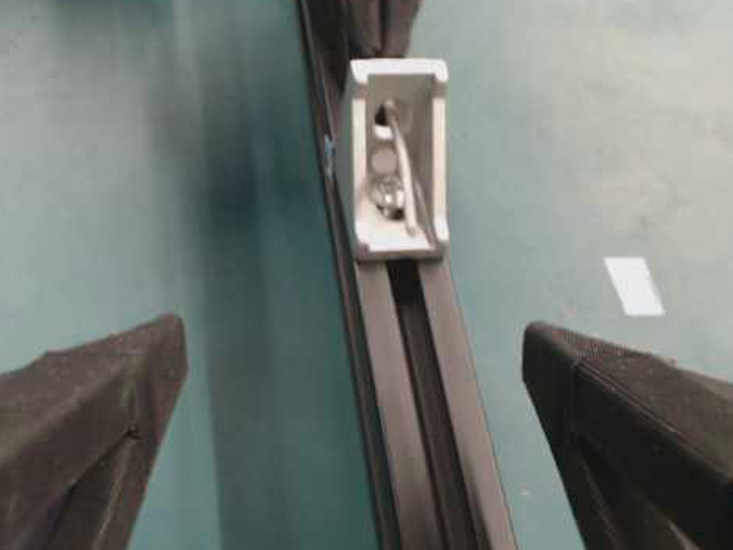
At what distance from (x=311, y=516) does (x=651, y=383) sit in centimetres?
9.7

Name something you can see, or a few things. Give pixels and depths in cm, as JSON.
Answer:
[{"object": "fitting", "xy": [398, 164], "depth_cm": 20.5}]

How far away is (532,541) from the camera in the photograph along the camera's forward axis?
0.206 meters

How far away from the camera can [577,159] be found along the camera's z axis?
0.278 m

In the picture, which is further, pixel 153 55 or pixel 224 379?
pixel 153 55

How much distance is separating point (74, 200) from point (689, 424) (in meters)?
0.174

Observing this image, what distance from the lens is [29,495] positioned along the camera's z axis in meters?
0.103

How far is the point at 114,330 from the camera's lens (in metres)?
0.220

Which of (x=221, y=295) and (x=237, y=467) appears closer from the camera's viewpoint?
(x=237, y=467)

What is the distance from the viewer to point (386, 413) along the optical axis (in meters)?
0.175

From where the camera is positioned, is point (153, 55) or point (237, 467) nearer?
point (237, 467)

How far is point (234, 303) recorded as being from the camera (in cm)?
23.0

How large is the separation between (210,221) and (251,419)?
0.183 feet

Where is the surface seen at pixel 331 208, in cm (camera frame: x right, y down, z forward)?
(-0.8, -1.4, 21.8)

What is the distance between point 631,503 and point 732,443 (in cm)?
3.4

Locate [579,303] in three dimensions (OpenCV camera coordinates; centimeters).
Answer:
(5.2, 0.7, 24.6)

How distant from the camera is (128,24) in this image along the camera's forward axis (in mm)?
284

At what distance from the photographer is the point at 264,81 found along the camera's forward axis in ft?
0.910
